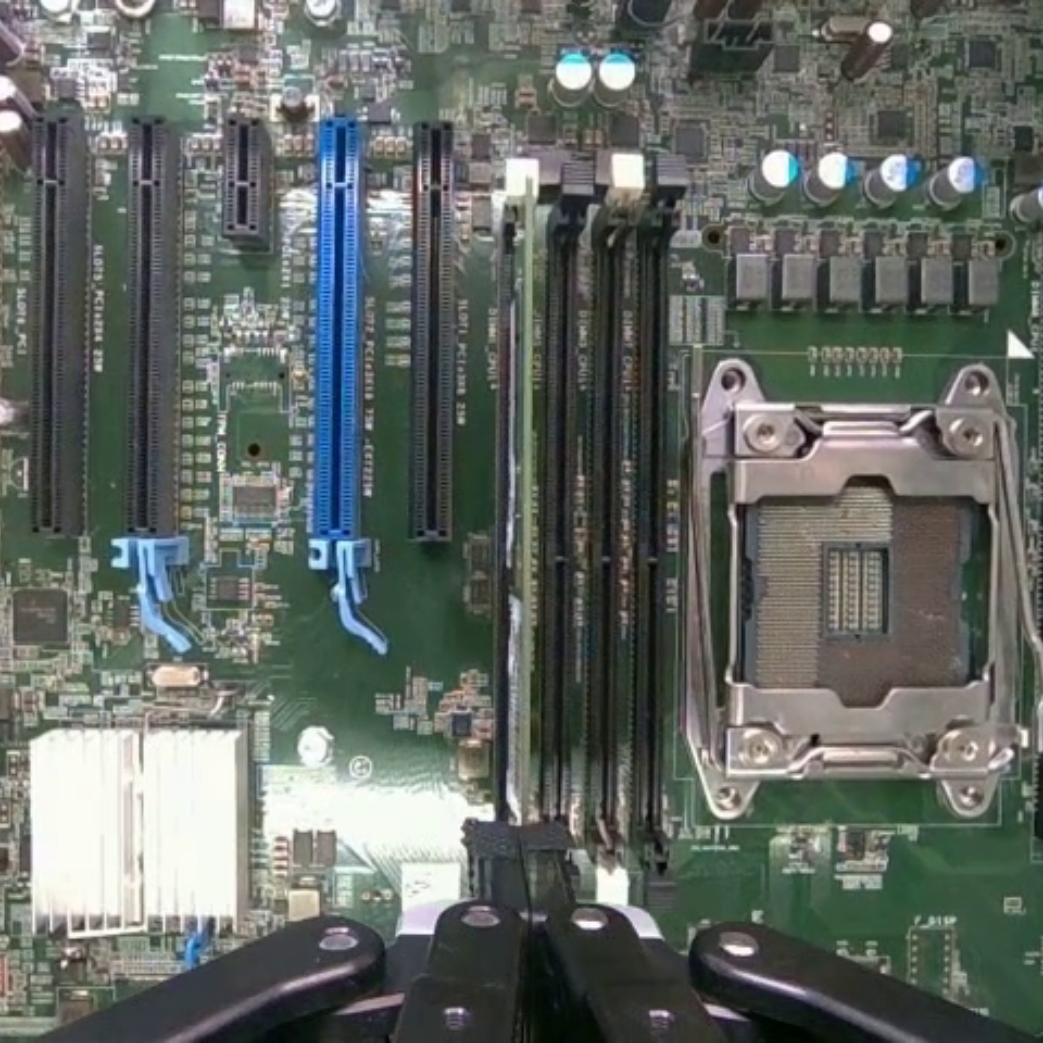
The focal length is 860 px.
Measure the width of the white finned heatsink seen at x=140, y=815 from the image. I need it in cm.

4.5 cm

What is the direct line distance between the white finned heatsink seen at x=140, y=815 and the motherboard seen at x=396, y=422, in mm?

101 mm

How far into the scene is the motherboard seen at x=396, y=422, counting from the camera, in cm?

19.1 cm

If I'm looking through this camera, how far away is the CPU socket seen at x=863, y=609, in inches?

7.5 in

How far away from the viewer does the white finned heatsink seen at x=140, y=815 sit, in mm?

182 mm

